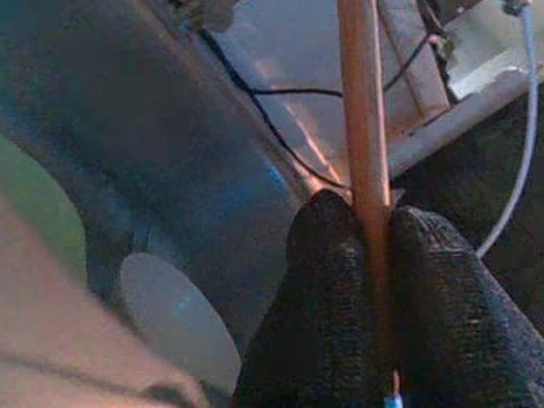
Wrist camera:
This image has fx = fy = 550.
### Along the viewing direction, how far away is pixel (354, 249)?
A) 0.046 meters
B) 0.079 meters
B

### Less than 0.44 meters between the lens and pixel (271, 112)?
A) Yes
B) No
B

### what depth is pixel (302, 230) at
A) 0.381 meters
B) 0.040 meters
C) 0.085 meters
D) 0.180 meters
C

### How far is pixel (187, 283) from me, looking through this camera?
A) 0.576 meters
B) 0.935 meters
A

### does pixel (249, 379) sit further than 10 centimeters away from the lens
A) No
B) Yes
A

